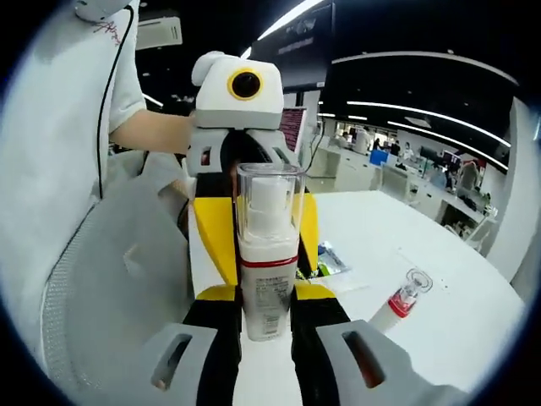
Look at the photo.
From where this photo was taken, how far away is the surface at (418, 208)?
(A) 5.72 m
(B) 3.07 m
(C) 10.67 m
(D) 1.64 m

D

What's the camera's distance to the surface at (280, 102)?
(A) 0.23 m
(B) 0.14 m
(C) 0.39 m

B

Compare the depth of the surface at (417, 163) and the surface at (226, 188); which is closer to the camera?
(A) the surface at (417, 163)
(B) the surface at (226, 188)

B

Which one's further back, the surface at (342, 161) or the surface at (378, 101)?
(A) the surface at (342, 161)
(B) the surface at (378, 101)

B

